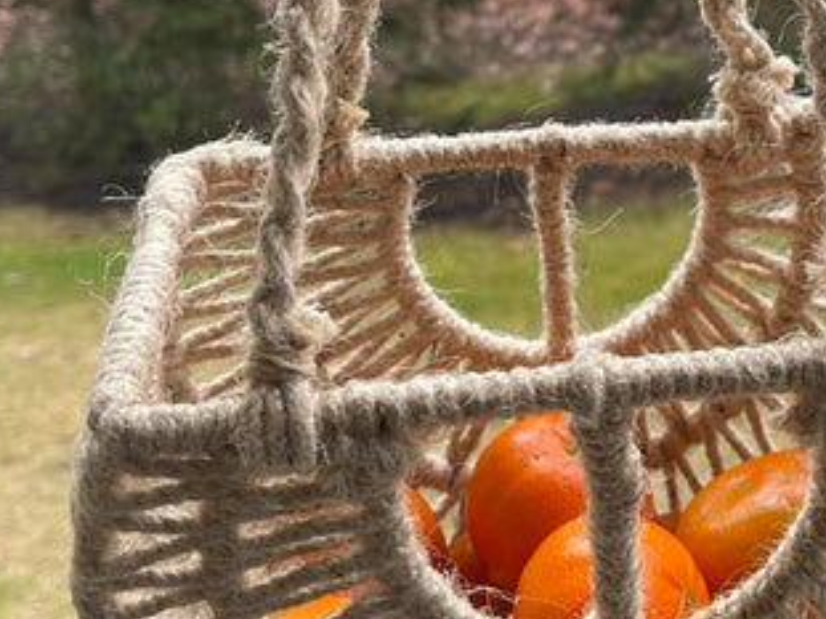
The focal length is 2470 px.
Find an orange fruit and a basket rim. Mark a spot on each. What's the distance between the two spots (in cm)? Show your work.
Orange fruit: pixel (575, 580), depth ≈ 83.1 cm
Basket rim: pixel (622, 373), depth ≈ 69.8 cm
Offset across the image ≈ 8.3 cm
Depth offset = 83.1 − 69.8 = 13.3 cm
Total distance = √(offset across the image² + depth offset²) = √(8.3² + 13.3²) = 15.7 cm
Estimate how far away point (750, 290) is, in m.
1.064
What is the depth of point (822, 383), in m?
0.704
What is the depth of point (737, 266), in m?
1.064
